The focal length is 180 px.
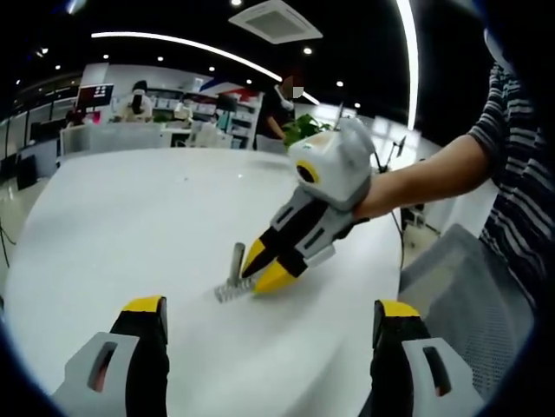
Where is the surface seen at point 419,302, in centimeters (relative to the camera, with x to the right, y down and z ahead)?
(26.9, 16.3, 23.6)

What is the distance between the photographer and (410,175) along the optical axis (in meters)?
0.183

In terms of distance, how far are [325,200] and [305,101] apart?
565.9 centimetres

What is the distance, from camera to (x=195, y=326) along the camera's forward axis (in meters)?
0.144

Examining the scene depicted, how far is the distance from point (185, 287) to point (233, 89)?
5661 millimetres

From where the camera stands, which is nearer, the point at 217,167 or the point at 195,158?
the point at 217,167

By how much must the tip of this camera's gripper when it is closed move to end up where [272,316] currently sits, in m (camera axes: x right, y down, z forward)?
(-0.007, 0.053, 0.065)

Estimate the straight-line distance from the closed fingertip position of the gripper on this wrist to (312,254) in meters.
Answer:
0.072

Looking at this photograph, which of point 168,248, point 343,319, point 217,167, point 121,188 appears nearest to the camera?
point 343,319

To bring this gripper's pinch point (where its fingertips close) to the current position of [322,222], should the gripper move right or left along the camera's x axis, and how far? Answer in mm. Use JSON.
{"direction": "right", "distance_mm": 45}

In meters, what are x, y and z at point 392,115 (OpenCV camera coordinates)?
(2.969, -2.549, 3.469)

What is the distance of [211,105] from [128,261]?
5263 millimetres

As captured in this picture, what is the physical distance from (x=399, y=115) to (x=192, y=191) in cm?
509.1

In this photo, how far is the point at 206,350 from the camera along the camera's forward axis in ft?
0.407

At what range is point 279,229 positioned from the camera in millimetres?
211

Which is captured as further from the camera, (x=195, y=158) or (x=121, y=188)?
(x=195, y=158)

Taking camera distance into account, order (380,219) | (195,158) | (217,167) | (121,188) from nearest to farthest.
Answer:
(121,188) → (380,219) → (217,167) → (195,158)

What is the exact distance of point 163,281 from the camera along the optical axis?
178mm

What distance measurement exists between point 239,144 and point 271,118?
4189 millimetres

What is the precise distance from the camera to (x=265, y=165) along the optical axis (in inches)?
38.15

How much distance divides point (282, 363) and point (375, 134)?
5.088m

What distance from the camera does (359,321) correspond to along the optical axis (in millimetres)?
192

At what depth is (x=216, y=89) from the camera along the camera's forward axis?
4033 millimetres

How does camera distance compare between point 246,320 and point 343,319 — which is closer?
point 246,320

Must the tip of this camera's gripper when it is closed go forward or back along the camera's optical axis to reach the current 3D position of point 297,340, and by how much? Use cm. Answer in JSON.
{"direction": "forward", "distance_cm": 4.1}

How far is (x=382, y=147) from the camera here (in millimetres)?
3886

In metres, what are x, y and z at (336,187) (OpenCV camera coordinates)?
(0.054, -0.025, 0.154)
